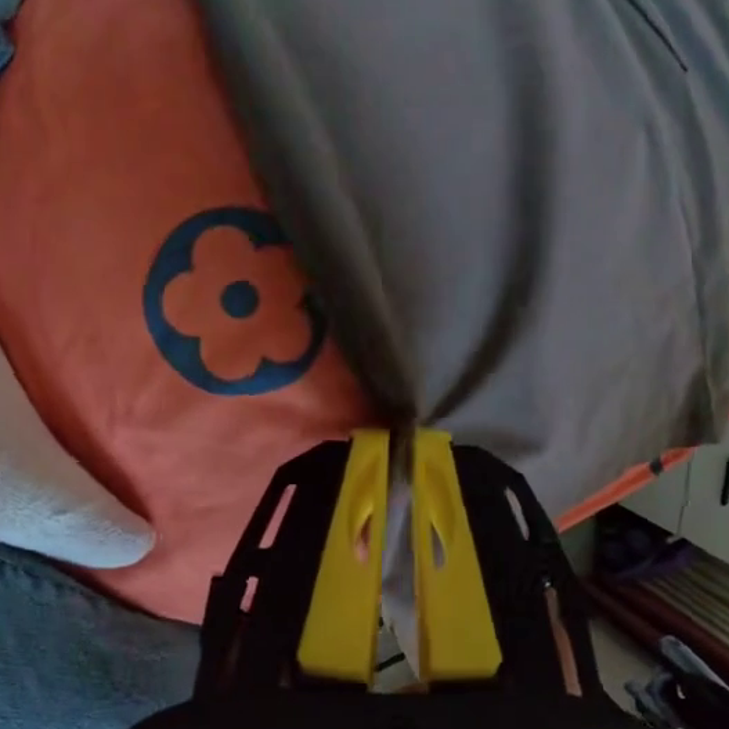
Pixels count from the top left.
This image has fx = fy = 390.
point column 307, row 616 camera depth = 6 centimetres
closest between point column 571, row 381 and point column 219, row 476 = Point column 219, row 476
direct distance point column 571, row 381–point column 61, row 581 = 30 centimetres
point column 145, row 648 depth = 17 centimetres
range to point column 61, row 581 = 16 centimetres
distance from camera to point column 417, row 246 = 16 centimetres
